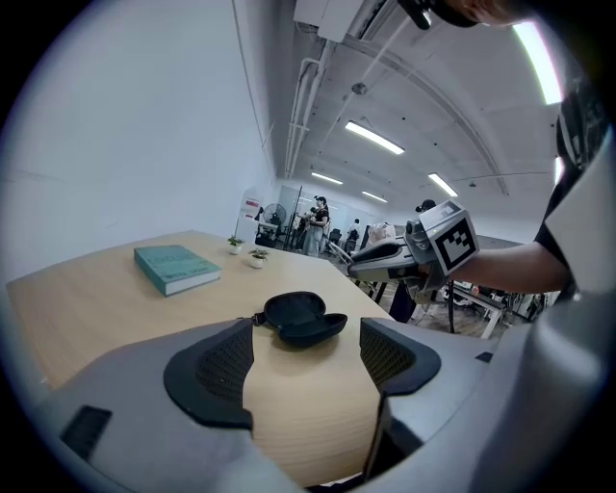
Can you see whether the case seen at (302, 317) or point (368, 142) is farther from the camera?
point (368, 142)
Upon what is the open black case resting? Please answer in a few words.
On a light wooden table
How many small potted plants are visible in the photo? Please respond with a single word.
Two
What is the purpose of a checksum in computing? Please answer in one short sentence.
A checksum helps to detect errors in stored or transmitted data.
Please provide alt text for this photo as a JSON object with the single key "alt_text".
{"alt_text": "A wide-angle view from a gripper facing an open black case on a wooden table, with a green book, small potted plants and a busy workspace in the background."}
Estimate the distance that separates point (372, 171) and the case seen at (302, 317). Report lengths in meters.
5.93 meters
